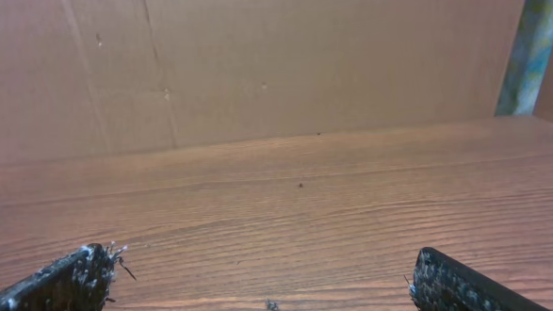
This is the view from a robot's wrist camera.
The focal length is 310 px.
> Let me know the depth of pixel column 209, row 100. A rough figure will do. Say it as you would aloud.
fifty-nine centimetres
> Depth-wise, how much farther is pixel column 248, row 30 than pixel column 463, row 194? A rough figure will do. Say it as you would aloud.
thirteen centimetres
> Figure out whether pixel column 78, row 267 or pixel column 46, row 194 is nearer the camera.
pixel column 78, row 267
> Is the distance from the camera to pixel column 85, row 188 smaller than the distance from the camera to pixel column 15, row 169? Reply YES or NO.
YES
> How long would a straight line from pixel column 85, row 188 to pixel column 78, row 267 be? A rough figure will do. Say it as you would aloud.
fifty-two centimetres
